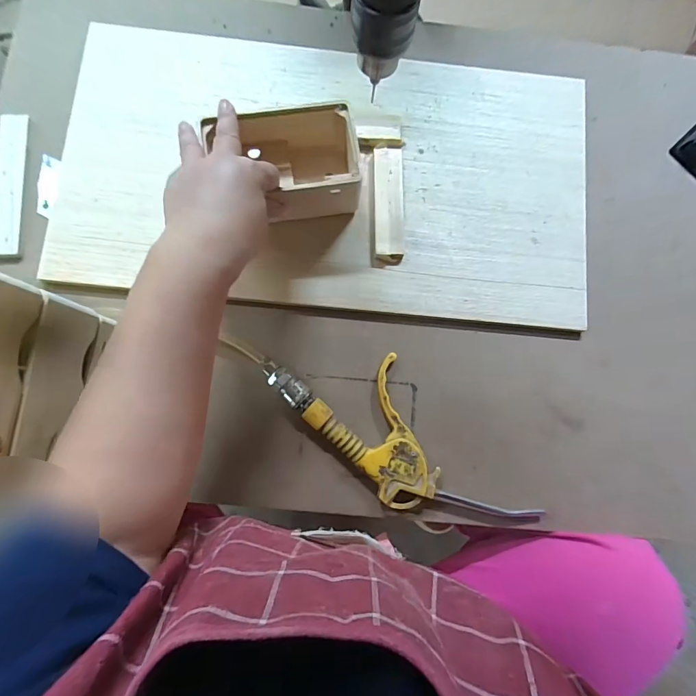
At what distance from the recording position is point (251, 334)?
1.135ft

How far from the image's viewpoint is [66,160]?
0.361m

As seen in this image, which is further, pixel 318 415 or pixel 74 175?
pixel 74 175

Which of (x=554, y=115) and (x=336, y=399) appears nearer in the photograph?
(x=336, y=399)

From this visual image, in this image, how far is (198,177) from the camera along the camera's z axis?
9.94 inches

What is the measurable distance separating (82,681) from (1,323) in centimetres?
17.3

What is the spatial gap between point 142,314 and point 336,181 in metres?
0.185

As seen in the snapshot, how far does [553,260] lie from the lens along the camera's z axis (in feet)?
1.188

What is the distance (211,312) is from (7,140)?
0.307 meters

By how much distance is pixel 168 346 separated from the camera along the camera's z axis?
8.64 inches

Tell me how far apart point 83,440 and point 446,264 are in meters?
0.306

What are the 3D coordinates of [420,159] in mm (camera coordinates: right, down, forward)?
(70, -182, 374)

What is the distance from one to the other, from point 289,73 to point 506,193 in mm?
243

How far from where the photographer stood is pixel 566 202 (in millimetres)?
373

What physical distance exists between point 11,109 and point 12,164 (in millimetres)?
51

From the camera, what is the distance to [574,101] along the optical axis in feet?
1.281

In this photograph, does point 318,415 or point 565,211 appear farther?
point 565,211

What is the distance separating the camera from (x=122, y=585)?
0.575ft

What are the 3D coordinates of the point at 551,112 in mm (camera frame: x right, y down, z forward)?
(203, -236, 387)

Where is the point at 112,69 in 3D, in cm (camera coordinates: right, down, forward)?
(-22.3, -26.4, 36.7)

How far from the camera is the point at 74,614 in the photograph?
0.159 m
